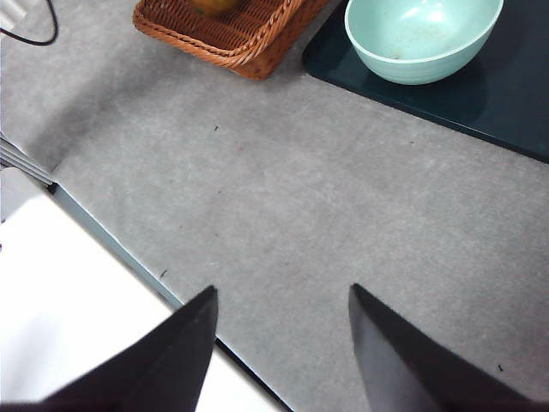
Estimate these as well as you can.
end effector tip to the bowl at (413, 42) distance	12.8 in
